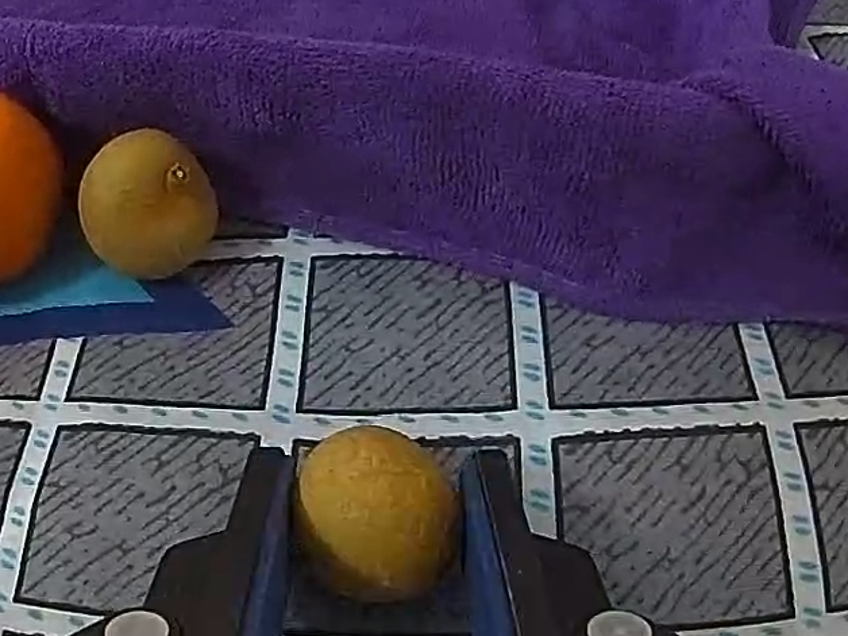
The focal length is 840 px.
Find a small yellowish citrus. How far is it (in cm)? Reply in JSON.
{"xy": [374, 513], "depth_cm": 10.6}
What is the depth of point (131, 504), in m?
0.127
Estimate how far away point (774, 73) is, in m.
0.130
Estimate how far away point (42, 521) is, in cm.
12.5
